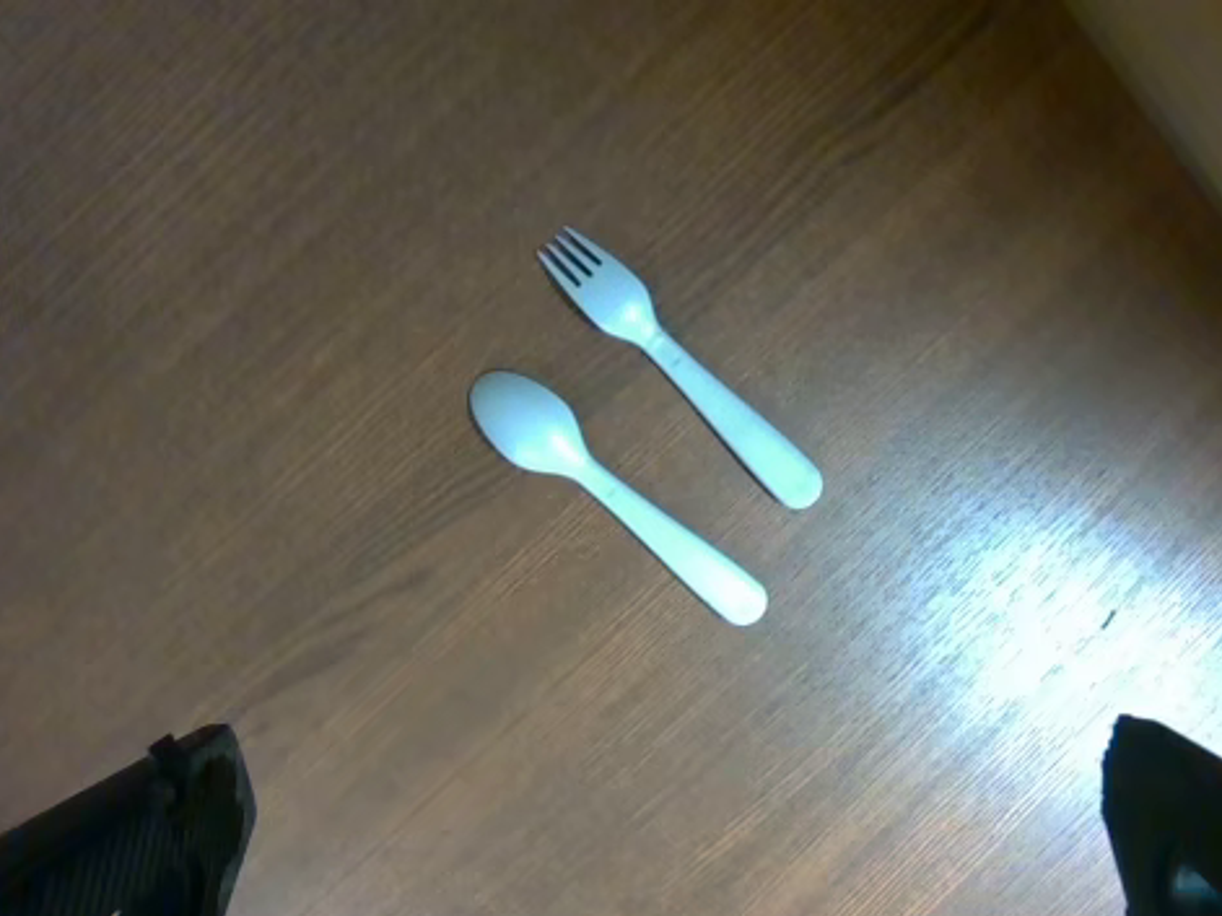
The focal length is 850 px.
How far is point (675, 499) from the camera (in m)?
0.37
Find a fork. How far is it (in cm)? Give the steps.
Location: (590, 273)
Opposite edges: (555, 239), (815, 500)
Size in the image = √((815 − 555)² + (500 − 239)²) = 368 px
Physical size ≈ 15.9 cm
Depth = focal length × physical size ÷ size in the image = 850 × 15.9 ÷ 368 = 36.7 cm
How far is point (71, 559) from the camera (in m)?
0.35
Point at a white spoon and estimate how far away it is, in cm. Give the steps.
Location: (525, 419)
Opposite edges: (481, 380), (743, 624)
Size in the image = √((743 − 481)² + (624 − 380)²) = 358 px
Physical size ≈ 15.7 cm
Depth = focal length × physical size ÷ size in the image = 850 × 15.7 ÷ 358 = 37.3 cm
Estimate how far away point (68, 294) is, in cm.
33.6
